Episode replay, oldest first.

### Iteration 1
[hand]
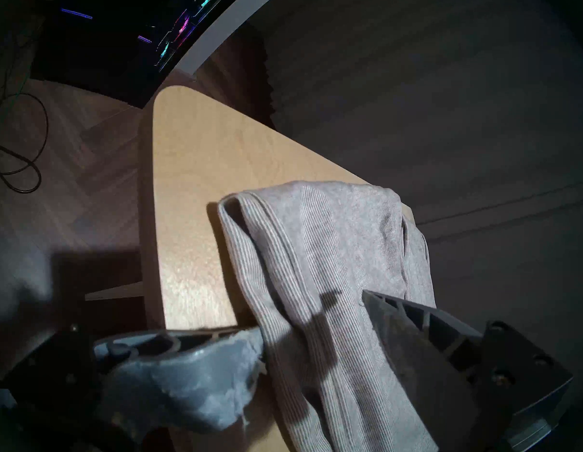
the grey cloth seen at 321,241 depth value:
5.4 in

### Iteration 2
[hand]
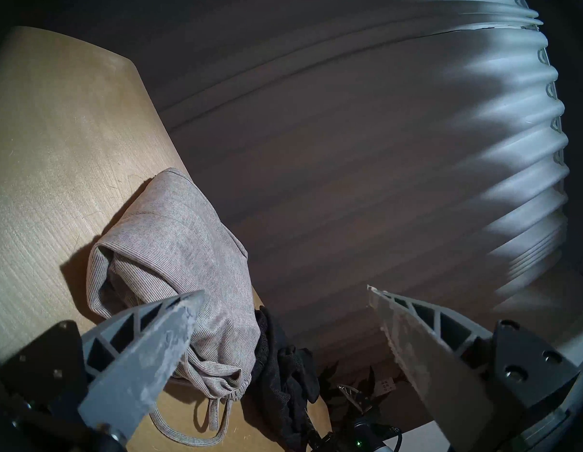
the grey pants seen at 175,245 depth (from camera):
7.6 in
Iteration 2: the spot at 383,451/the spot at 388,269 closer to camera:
The spot at 383,451
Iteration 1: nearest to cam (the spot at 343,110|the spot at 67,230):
The spot at 67,230
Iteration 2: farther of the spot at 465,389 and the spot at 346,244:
The spot at 346,244
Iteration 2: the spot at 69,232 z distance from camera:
6.8 in
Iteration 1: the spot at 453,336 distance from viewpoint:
2.5 in
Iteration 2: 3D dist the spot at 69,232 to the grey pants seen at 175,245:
3.7 in
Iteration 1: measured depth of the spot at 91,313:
22.6 in
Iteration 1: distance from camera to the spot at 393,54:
42.2 in
